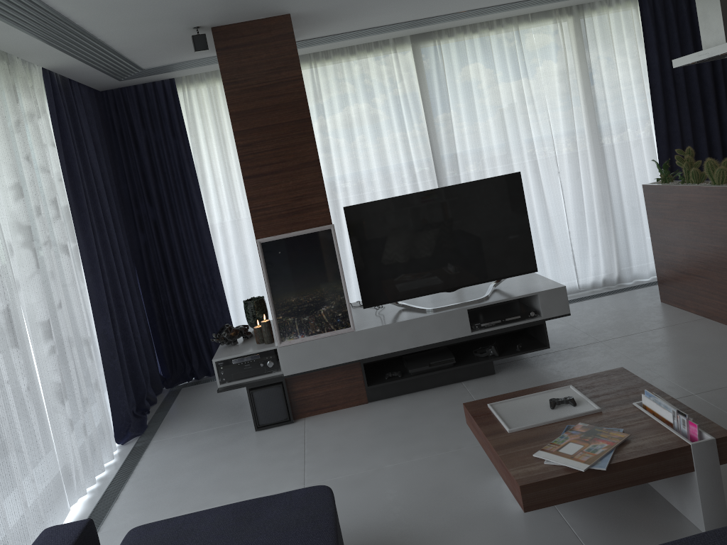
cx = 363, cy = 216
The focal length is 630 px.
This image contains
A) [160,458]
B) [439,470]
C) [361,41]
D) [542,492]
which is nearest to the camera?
[542,492]

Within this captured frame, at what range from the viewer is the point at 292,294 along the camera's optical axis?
13.1 feet

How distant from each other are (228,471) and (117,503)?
1.96ft

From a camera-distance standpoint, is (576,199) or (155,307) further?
(576,199)

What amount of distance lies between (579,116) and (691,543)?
4.38m

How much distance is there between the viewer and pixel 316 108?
542 cm

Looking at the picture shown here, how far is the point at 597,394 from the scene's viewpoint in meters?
2.78

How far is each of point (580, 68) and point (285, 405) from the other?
3894 mm

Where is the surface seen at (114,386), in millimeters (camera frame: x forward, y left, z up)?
(4289, 1702, -1162)

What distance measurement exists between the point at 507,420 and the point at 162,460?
2275mm

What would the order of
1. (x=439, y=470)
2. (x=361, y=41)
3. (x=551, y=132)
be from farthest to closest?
(x=551, y=132) > (x=361, y=41) > (x=439, y=470)

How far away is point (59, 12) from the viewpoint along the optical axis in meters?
3.06

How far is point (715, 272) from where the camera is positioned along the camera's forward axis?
4.26m

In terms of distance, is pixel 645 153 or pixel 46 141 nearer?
pixel 46 141

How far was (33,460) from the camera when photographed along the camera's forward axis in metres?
3.09

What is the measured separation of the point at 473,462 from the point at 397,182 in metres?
2.93

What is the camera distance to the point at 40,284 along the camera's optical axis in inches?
134

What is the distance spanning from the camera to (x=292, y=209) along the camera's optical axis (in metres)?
3.99

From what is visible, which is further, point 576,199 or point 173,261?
point 576,199

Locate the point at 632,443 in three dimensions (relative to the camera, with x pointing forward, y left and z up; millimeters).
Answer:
(2311, -990, -838)

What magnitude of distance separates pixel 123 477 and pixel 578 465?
272 centimetres

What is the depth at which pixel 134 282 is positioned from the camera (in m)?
5.17

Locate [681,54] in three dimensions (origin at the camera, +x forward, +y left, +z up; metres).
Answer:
(5.61, -2.85, 1.45)
